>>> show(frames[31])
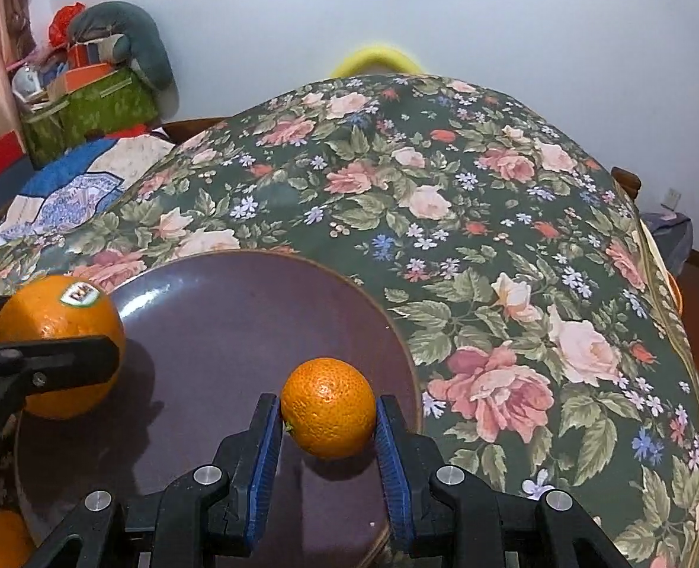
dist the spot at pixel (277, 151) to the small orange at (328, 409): 12 inches
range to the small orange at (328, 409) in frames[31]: 4 inches
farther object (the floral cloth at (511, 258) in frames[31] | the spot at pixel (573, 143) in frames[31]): the spot at pixel (573, 143) in frames[31]
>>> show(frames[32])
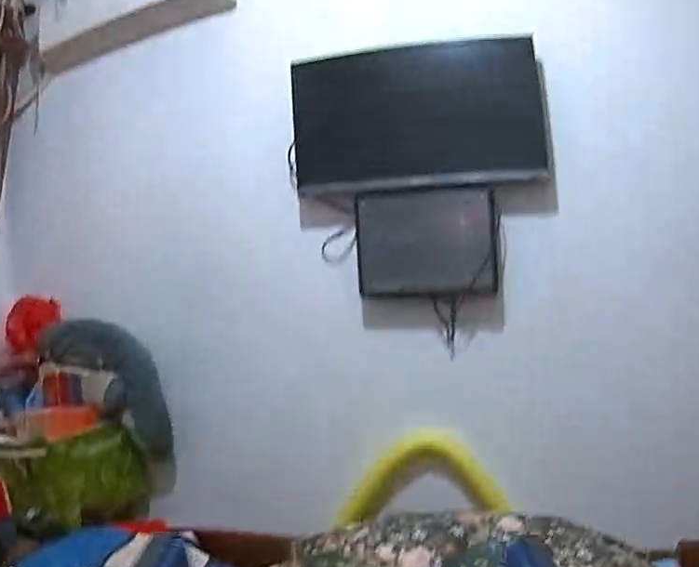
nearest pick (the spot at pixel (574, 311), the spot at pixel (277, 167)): the spot at pixel (574, 311)
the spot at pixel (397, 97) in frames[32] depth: 64 inches
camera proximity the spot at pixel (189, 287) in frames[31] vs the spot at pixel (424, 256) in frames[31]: the spot at pixel (189, 287) in frames[31]
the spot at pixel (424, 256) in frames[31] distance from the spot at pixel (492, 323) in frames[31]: 3 inches
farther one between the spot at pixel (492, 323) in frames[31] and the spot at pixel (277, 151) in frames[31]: the spot at pixel (277, 151) in frames[31]
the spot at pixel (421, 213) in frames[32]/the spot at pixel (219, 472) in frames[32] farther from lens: the spot at pixel (219, 472) in frames[32]
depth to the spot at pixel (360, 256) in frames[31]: 10 inches
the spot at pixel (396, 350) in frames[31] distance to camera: 6 inches
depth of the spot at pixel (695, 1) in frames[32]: 56 inches
